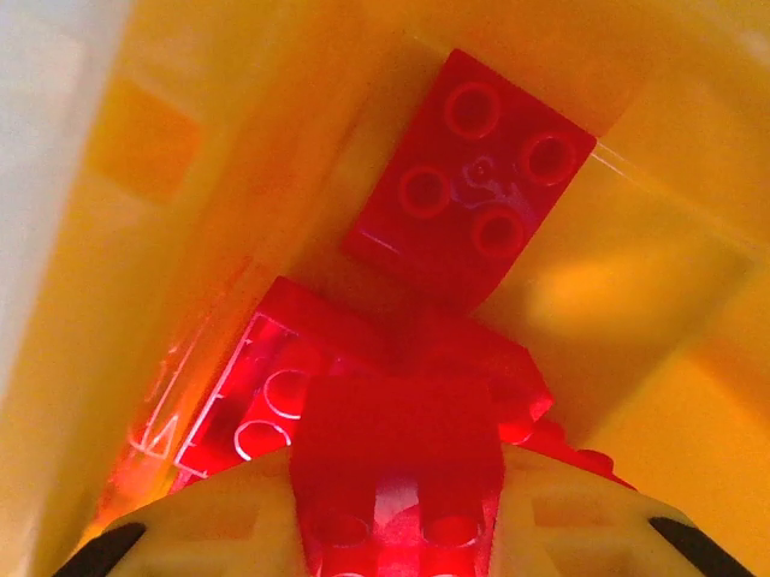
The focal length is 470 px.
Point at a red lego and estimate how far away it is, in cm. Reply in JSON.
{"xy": [485, 159], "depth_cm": 9.0}
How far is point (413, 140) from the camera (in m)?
0.090
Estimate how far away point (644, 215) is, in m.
0.108
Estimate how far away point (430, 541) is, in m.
0.072
